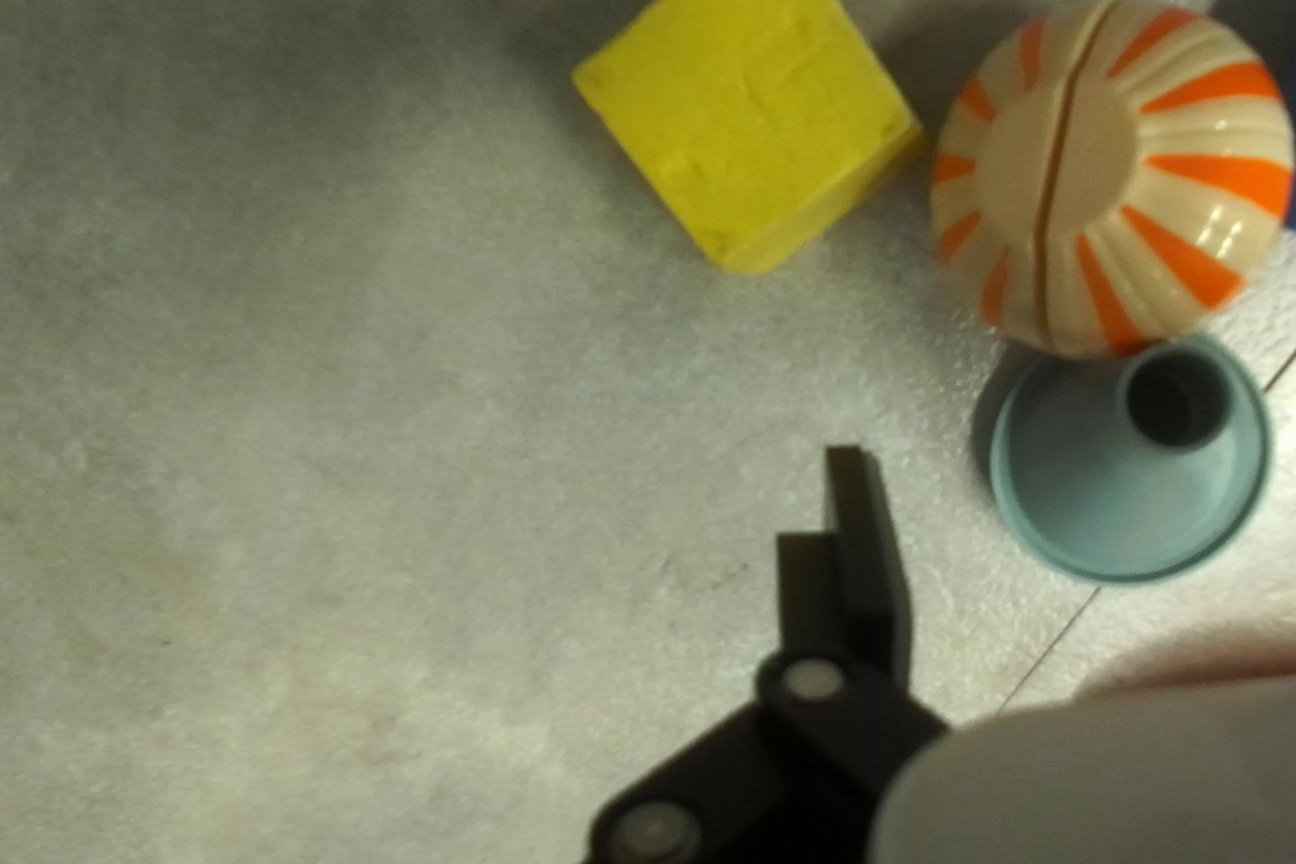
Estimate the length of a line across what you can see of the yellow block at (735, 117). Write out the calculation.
Physical span ≈ 3.9 cm
Edge pixels: (651, 182), (854, 26)
Span in the image = sqrt((854 - 651)^2 + (182 - 26)^2) = 256 px
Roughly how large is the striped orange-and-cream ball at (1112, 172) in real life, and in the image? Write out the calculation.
Physical span ≈ 5.1 cm
Edge pixels: (1060, 353), (1162, 6)
Span in the image = sqrt((1162 - 1060)^2 + (353 - 6)^2) = 362 px
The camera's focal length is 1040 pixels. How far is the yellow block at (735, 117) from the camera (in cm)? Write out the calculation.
Depth = focal length * physical span / span in the image = 1040 * 3.9 / 256 = 15.8 cm
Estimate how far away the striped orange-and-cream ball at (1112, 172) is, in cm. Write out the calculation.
Depth = focal length * physical span / span in the image = 1040 * 5.1 / 362 = 14.7 cm
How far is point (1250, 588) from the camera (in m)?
0.223
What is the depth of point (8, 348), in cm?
20.7
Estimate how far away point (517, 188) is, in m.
0.192
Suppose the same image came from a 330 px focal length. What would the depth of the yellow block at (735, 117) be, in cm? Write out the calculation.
Depth = focal length * physical span / span in the image = 330 * 3.9 / 256 = 5.0 cm
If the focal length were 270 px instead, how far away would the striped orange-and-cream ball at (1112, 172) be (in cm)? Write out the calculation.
Depth = focal length * physical span / span in the image = 270 * 5.1 / 362 = 3.8 cm
